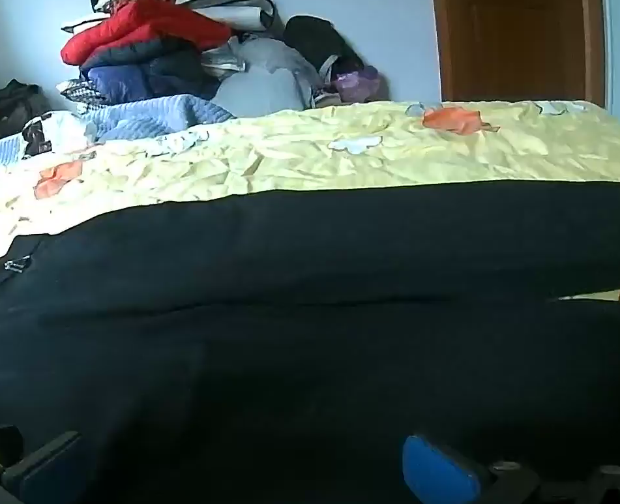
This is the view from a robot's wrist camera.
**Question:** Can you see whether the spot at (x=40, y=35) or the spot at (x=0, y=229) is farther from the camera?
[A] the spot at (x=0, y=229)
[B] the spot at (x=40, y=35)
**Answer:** [B]

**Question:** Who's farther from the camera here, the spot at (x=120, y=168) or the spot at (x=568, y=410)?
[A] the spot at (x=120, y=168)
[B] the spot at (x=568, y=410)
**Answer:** [A]

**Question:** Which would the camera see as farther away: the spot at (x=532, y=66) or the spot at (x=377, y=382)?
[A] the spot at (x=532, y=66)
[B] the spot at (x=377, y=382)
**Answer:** [A]

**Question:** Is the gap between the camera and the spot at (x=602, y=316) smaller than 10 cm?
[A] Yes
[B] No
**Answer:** [B]

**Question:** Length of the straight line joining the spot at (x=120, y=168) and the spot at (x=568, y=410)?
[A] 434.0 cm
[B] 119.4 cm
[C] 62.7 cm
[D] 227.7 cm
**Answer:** [C]

